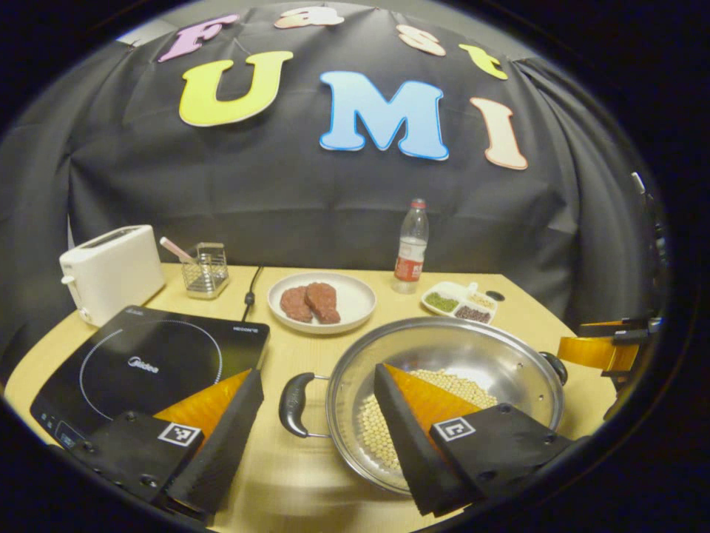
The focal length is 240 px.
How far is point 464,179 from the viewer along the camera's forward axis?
601 mm

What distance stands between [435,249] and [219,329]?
1.951 ft

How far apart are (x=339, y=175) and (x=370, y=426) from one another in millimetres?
585

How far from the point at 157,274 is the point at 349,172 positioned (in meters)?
0.559

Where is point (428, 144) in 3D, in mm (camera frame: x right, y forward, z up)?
(222, 560, 379)

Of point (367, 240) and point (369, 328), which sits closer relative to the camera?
point (369, 328)

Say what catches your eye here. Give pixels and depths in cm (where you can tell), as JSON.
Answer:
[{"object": "white toaster", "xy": [111, 272], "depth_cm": 25.7}, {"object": "water bottle", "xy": [412, 248]}, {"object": "black induction cooktop", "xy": [155, 363], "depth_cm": 18.3}, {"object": "wire rack", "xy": [205, 269]}, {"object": "steel pot", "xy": [451, 348], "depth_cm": 30.4}]

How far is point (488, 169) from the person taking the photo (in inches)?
23.47

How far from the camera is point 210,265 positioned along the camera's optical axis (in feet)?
1.443

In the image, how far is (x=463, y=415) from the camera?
80 millimetres

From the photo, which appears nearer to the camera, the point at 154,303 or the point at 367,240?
the point at 154,303

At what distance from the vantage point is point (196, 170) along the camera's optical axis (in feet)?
1.583

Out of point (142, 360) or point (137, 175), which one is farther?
point (137, 175)

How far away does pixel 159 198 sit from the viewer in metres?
0.476

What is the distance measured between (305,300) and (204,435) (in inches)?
15.04

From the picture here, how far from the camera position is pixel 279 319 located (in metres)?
0.375

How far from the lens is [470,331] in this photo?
1.008ft

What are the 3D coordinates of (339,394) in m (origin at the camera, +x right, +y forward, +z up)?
(-0.009, 0.189, -0.133)
